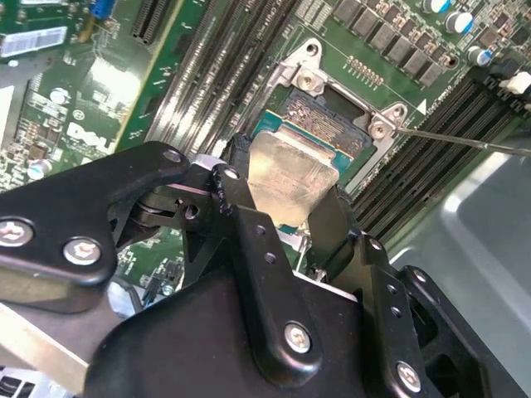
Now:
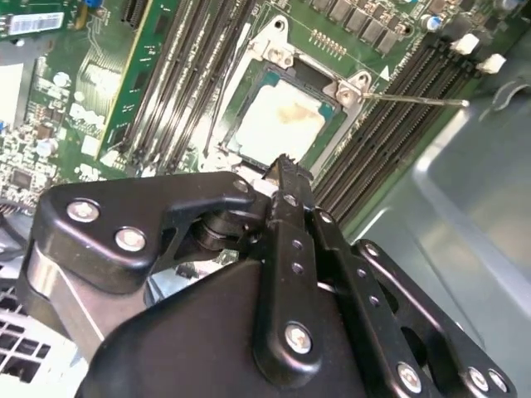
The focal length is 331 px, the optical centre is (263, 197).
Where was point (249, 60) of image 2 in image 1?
[274, 85]
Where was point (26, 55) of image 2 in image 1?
[21, 74]
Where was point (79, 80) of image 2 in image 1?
[79, 98]
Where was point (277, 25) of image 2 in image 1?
[309, 49]
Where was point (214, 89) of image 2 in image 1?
[233, 115]
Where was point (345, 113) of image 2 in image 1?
[375, 147]
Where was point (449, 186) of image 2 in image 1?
[485, 234]
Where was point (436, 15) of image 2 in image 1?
[485, 47]
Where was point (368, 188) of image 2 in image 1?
[391, 225]
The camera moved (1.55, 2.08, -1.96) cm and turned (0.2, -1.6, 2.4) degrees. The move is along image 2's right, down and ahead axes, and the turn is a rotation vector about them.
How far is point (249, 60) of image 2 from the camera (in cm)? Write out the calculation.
Match in image 1: (274, 85)
Lens distortion: small
Corrected for the turn = (274, 85) rotated by (-0.2, 1.6, -2.4) degrees = (279, 86)
Parallax in x = 279 - 249 = 30 px
Pixels from centre = 279 - 263 = 16 px
Depth = (focal length * move right - pixels from centre * move ahead) / parallax = (331 * 1.55 - 16 * (-1.96)) / 30 = (513.05 - (-31.36)) / 30 = 544.41 / 30 = 18.1 cm
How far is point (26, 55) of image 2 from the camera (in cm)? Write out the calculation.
Match in image 1: (21, 74)
Lens distortion: small
Corrected for the turn = (21, 74) rotated by (-0.2, 1.6, -2.4) degrees = (30, 88)
Parallax in y = 88 - 55 = 33 px
Pixels from centre = 88 - 197 = -109 px
Depth = (focal length * move down - pixels from centre * move ahead) / parallax = (331 * 2.08 - (-109) * (-1.96)) / 33 = (688.48 - 213.64) / 33 = 474.84 / 33 = 14.4 cm
